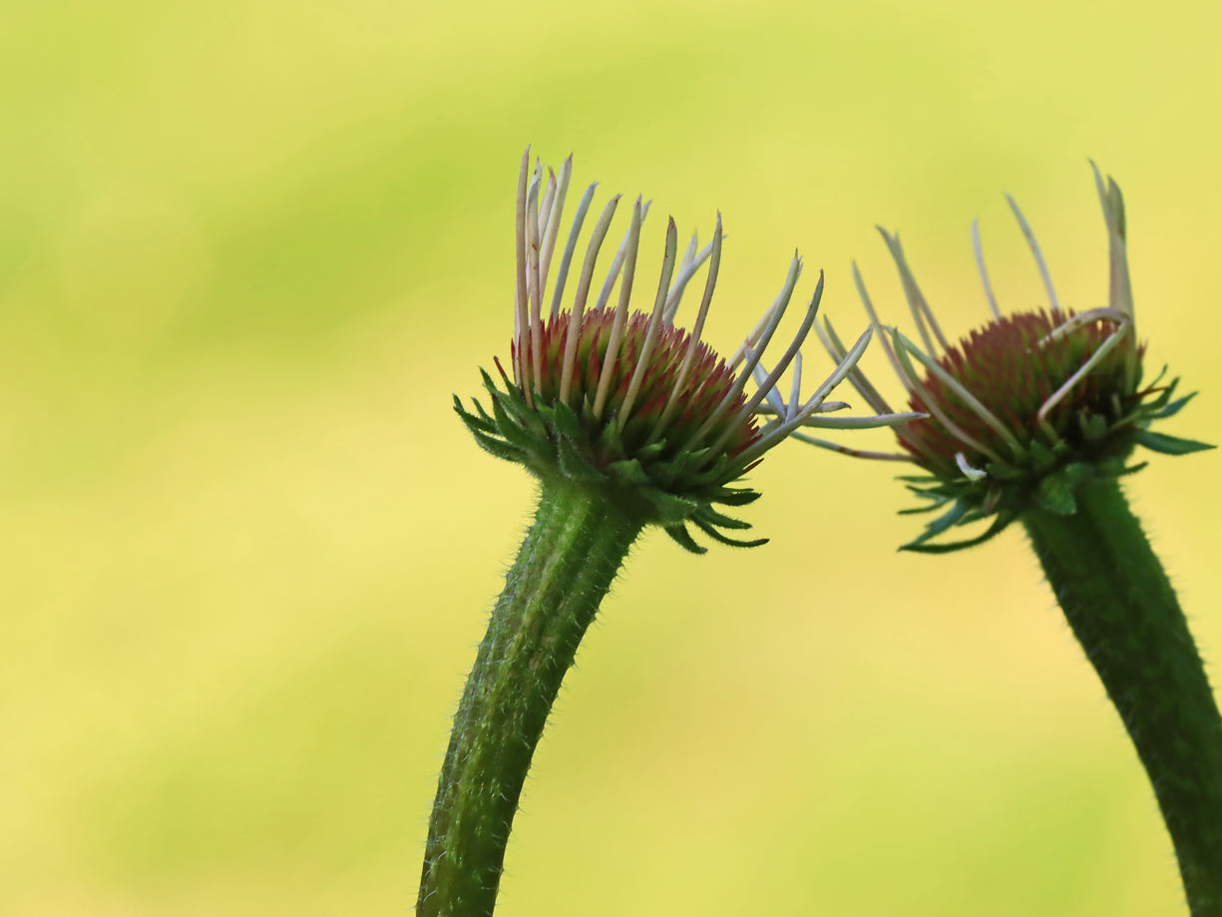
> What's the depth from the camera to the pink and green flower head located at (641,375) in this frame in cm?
16.9 centimeters from the camera.
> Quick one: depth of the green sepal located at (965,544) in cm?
Close to 18.9 centimeters.
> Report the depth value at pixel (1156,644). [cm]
18.8 centimeters.
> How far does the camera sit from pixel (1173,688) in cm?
It's about 18.7 centimeters away.
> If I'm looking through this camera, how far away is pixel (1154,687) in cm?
Roughly 18.7 centimeters from the viewpoint.
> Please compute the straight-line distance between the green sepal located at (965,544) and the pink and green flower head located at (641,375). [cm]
It's about 3.7 centimeters.
